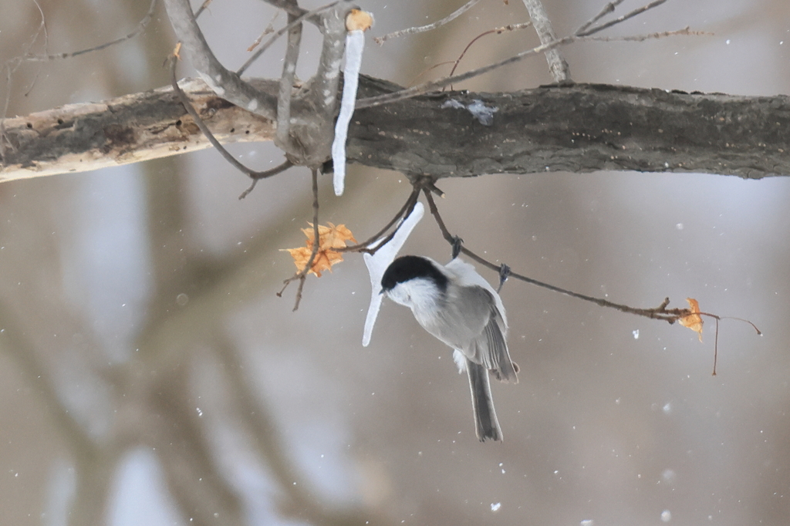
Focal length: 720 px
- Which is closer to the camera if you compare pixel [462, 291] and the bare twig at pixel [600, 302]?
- Pixel [462, 291] and the bare twig at pixel [600, 302] differ in depth, and the closer of them is the bare twig at pixel [600, 302].
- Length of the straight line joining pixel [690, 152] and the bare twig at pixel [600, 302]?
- From pixel [690, 152] to the bare twig at pixel [600, 302] it is 113 mm.
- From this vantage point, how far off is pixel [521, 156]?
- The estimated depth of pixel [521, 156] from the camera is 449 mm.
